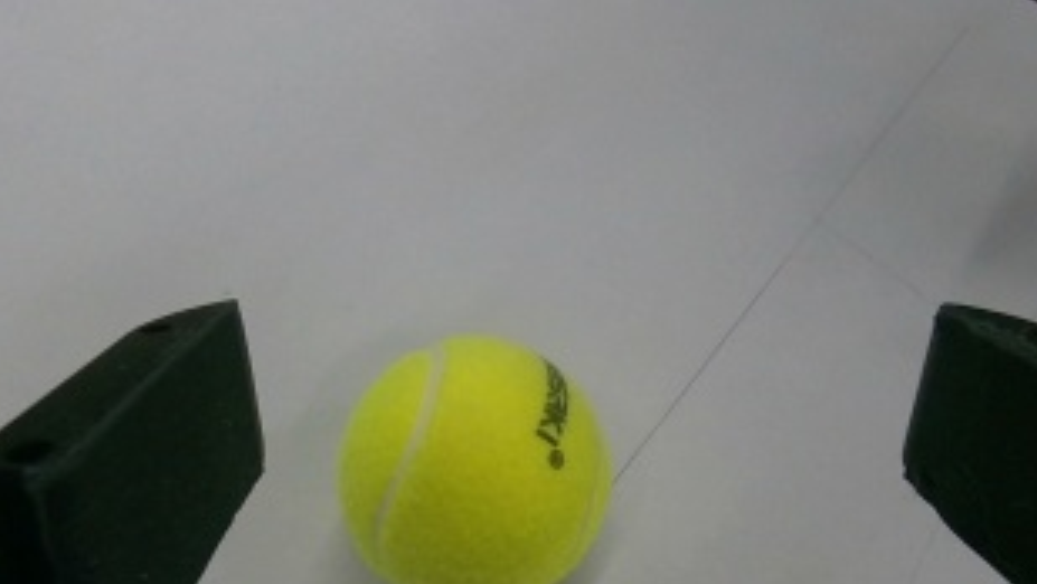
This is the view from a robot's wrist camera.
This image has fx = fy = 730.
### From where this photo was taken, how far away is the ball at (474, 471)? Round it.
6 inches.

### Am I right that the ball at (474, 471) is wider than 4 inches?
No.

